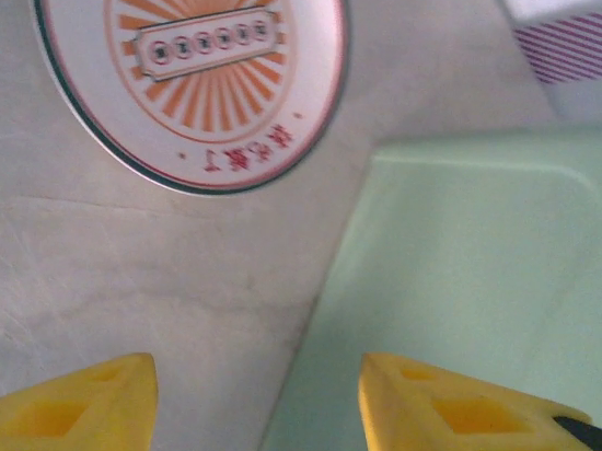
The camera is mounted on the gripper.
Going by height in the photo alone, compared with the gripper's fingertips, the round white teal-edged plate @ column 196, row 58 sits higher.
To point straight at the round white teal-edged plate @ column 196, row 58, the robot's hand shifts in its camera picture up.
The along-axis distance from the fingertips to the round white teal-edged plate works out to 17 centimeters.
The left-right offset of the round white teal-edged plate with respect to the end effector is 3 centimeters to the left.
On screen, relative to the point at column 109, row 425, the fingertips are higher.
